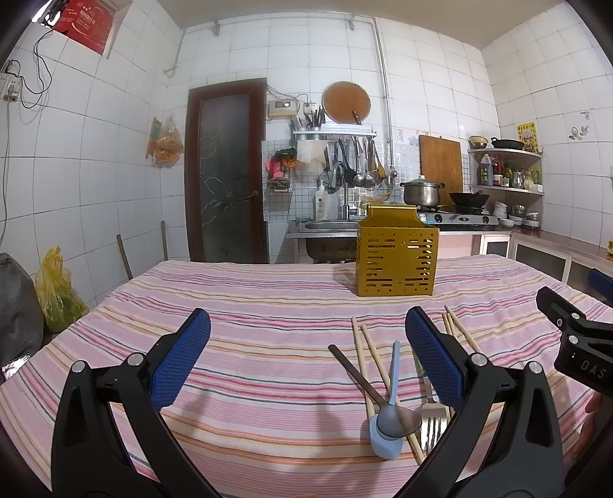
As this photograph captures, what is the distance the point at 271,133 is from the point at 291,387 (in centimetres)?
170.1

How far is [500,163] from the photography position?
146.3 centimetres

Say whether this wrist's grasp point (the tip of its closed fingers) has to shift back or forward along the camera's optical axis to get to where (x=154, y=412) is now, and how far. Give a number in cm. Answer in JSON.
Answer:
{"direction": "back", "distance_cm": 9.1}

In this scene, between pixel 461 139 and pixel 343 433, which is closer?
pixel 343 433

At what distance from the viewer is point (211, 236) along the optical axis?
1764 millimetres

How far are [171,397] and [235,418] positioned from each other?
0.468 ft

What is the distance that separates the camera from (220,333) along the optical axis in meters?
0.296

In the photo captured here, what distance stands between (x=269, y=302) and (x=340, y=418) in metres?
0.257

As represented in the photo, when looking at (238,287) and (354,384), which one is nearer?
(354,384)

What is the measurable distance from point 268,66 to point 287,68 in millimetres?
156

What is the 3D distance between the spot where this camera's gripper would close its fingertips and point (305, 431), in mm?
122

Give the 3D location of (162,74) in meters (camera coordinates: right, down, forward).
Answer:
(-1.224, -1.437, 1.333)

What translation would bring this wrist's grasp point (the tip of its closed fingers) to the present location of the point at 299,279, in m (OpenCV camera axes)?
(-0.014, 0.041, 0.372)

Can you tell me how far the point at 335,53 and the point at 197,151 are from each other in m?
1.376

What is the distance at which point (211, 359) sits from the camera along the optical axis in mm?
240

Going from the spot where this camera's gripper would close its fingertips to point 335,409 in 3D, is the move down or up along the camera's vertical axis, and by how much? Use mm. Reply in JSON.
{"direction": "down", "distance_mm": 114}

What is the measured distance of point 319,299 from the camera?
0.406 metres

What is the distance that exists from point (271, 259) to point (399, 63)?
2.012m

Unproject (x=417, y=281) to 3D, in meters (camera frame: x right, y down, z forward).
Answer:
(0.208, 0.070, 0.408)

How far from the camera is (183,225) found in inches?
67.72

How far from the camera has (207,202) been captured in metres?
1.705

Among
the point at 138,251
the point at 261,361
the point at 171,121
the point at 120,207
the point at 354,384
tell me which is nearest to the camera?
the point at 354,384

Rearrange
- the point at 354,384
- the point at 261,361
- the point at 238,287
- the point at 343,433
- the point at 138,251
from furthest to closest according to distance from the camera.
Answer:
the point at 138,251
the point at 238,287
the point at 261,361
the point at 354,384
the point at 343,433

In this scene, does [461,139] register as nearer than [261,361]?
No

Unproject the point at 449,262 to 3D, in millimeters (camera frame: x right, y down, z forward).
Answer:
(387, 50, 559)

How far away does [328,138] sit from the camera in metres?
1.558

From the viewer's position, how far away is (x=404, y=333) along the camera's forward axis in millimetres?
292
